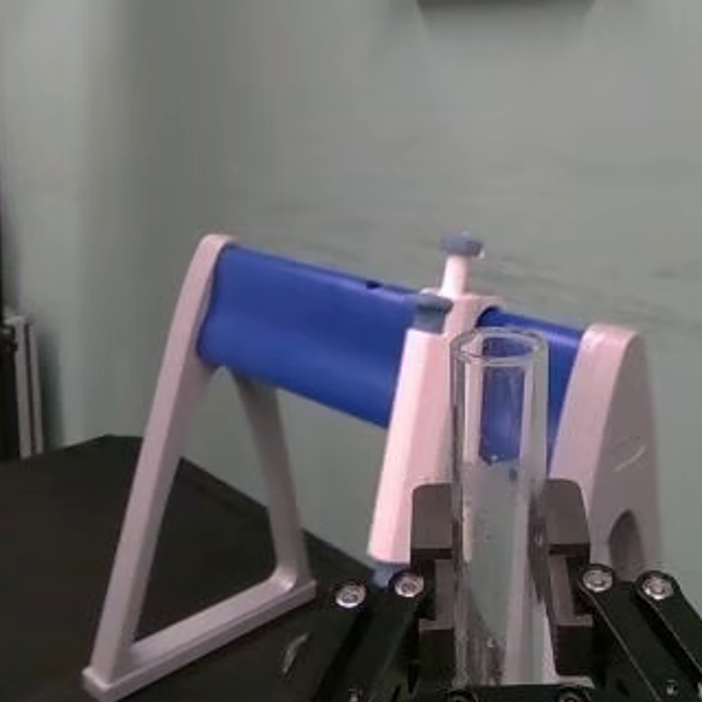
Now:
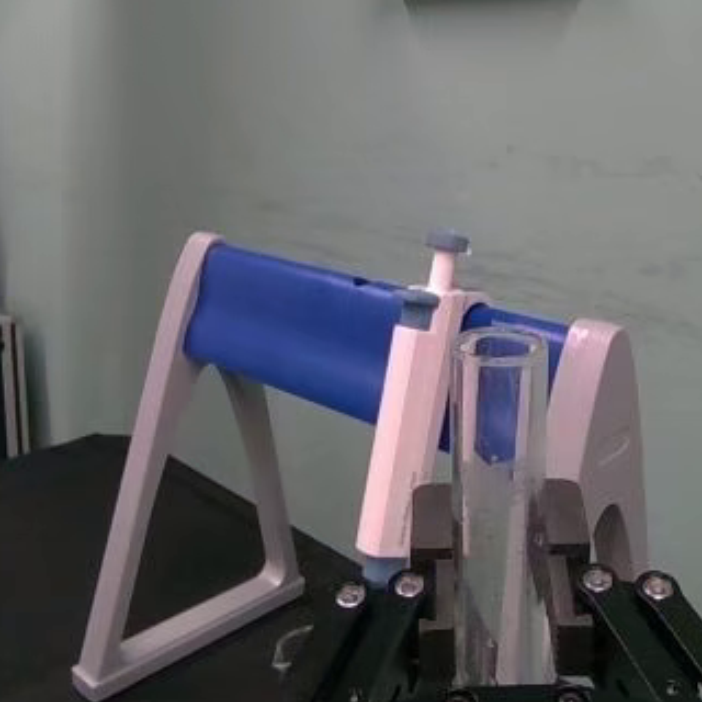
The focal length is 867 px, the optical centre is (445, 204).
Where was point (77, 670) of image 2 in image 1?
[89, 672]
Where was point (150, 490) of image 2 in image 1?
[162, 492]
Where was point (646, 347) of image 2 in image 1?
[662, 352]
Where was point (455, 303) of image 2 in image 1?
[468, 307]
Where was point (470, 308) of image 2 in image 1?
[484, 312]
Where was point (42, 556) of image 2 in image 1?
[54, 557]
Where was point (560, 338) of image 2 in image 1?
[573, 343]
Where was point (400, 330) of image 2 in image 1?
[413, 333]
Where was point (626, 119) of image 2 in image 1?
[640, 121]
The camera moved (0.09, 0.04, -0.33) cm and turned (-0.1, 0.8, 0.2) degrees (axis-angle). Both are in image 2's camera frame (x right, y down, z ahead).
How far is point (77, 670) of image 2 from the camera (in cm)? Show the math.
Match in image 1: (89, 672)
Lens distortion: small
Without the rotation = (89, 672) rotated by (0.1, -0.8, -0.2) degrees = (77, 674)
Shift in y = 674 - 670 = 4 px, too small to triangulate
Depth ≈ 51.8 cm
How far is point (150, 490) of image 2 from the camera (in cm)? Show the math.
Match in image 1: (162, 492)
Lens distortion: small
Without the rotation = (162, 492) rotated by (0.1, -0.8, -0.2) degrees = (150, 493)
Shift in y = 493 - 490 = 3 px, too small to triangulate
Depth ≈ 52.1 cm
